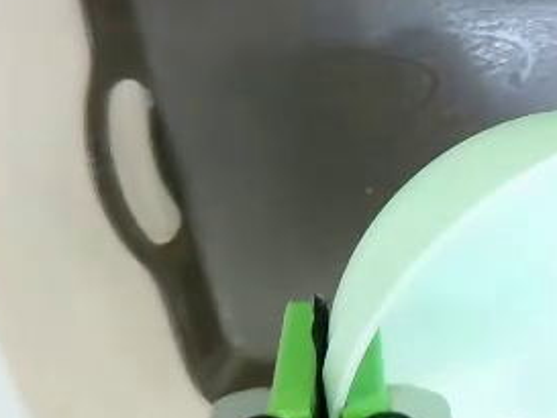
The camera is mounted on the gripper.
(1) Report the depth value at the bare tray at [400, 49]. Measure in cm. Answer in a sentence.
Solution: Judging by eye, the bare tray at [400, 49] is 35.6 cm from the camera.
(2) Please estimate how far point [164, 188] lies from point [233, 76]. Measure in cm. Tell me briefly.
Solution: The Euclidean distance from point [164, 188] to point [233, 76] measures 7.0 cm.
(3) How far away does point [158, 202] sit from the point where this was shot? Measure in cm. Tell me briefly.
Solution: The depth at point [158, 202] is 39.2 cm.
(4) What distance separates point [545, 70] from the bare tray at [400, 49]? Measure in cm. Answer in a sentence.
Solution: The 3D distance between point [545, 70] and the bare tray at [400, 49] comes to 7.5 cm.
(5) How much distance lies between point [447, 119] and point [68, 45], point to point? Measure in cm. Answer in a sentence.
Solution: The actual distance between point [447, 119] and point [68, 45] is close to 20.2 cm.
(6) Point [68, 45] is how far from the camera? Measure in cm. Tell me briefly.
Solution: Point [68, 45] sits 37.7 cm from the camera.
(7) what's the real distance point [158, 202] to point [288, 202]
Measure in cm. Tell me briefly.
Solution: The distance separating point [158, 202] and point [288, 202] is roughly 7.0 cm.
